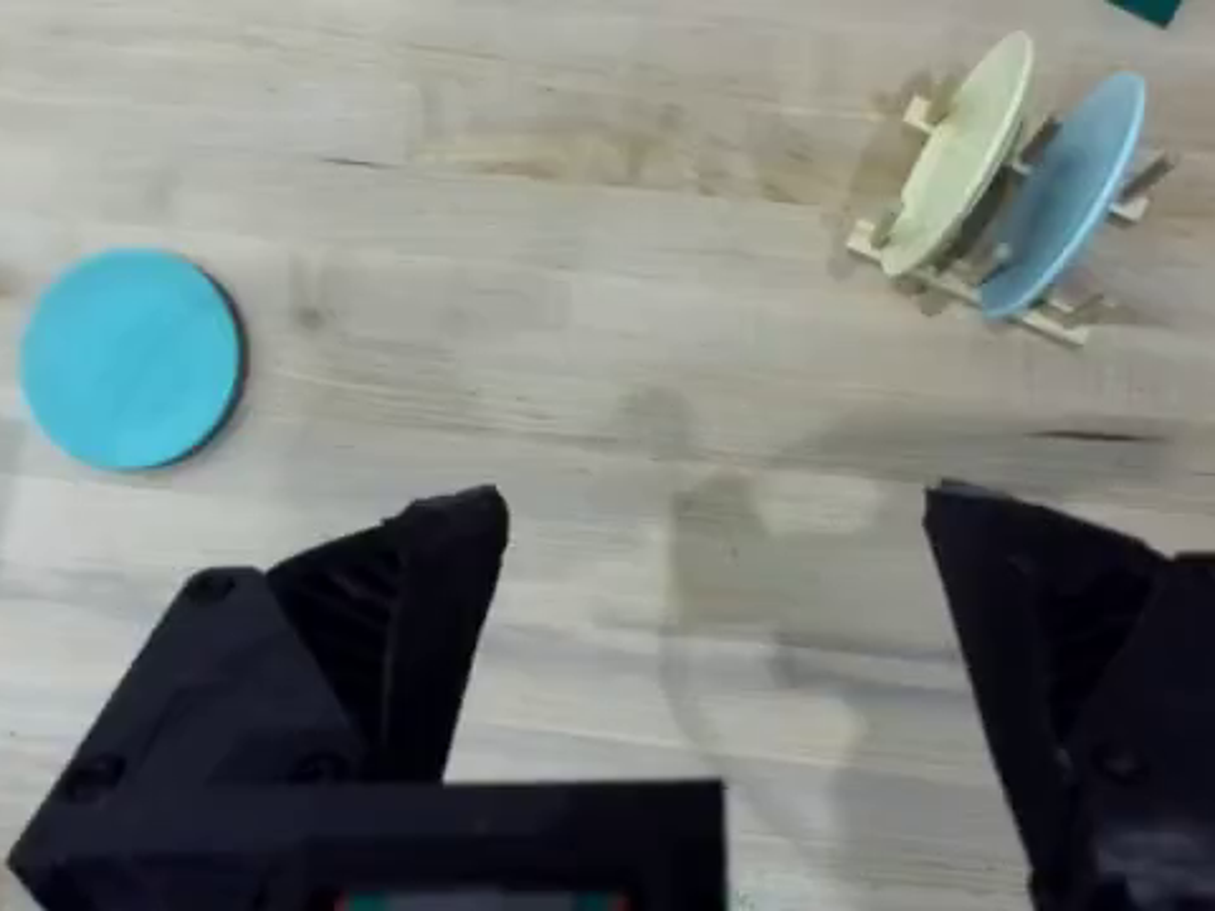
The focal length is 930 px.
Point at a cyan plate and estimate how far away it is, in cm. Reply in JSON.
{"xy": [132, 337], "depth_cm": 48.3}
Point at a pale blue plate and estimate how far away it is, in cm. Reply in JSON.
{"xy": [1061, 203], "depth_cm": 39.1}
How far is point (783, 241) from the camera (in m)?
0.48
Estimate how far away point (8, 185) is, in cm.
49.3
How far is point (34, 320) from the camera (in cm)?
48.6
